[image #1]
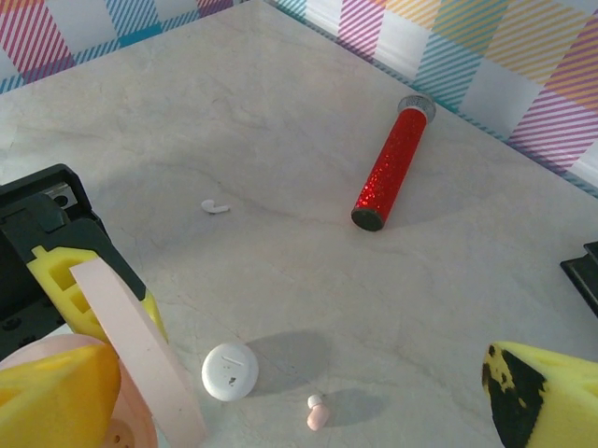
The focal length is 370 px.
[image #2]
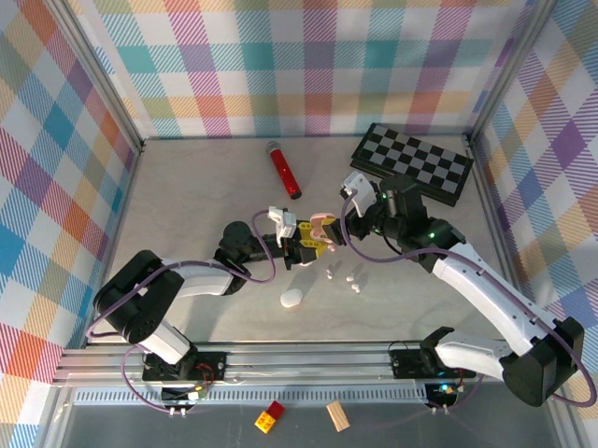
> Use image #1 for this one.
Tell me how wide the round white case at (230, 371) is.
Maybe 0.049 m.
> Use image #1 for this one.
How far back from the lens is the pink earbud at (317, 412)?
I'd say 0.308 m.
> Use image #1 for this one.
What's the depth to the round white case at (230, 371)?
It's about 0.316 m away.
